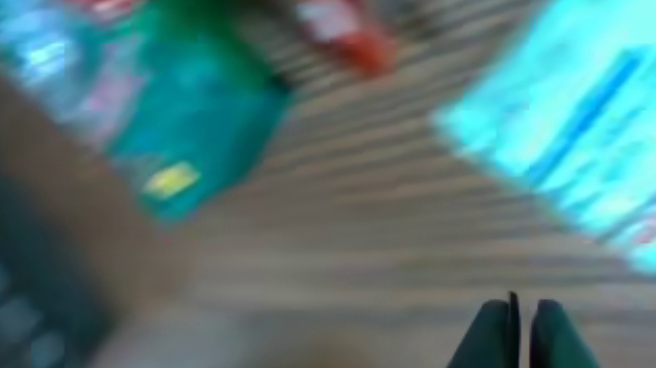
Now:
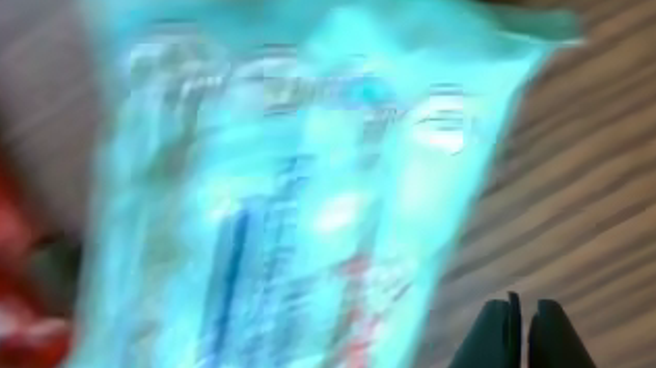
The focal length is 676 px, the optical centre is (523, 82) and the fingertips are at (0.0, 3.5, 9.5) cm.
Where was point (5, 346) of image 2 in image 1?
[342, 42]
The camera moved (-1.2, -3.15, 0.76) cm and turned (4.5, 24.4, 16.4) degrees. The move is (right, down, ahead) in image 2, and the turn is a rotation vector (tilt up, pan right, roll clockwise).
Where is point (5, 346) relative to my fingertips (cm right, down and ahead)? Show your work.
Match in image 1: (342, 42)
Lens distortion: small
Without the rotation = (342, 42) rotated by (-4.5, -24.4, -16.4) degrees = (-25, 207)
Shift in y = 207 - 346 = -139 px
Pixels from centre = 207 - 82 = 125 px
Depth = (focal length * move down - pixels from centre * move ahead) / shift = (676 * (-3.15) - 125 * 0.76) / (-139) = (-2129.4 - 95) / (-139) = -2224.4 / (-139) = 16.0 cm
Right of the camera = (x - centre x) * depth / focal length = (5 - 523) * 16.0 / 676 = -12.3 cm
Down from the camera = (y - centre y) * depth / focal length = (346 - 82) * 16.0 / 676 = 6.2 cm
From the fingertips = (right, down, depth) - fingertips = (-12.3, 6.2, 16.0) - (0.0, 3.5, 9.5) = (-12.3, 2.7, 6.5) cm
Between the fingers? no
